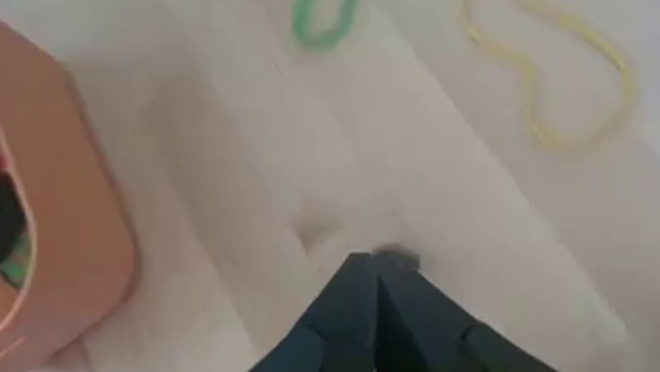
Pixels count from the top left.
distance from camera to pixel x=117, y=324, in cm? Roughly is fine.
29 centimetres
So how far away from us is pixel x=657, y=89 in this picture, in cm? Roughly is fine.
21 centimetres
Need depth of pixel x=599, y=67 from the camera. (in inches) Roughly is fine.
9 inches
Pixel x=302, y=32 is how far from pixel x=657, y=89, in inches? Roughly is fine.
6 inches
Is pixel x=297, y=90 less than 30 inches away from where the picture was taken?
Yes
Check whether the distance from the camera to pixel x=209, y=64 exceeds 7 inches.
Yes
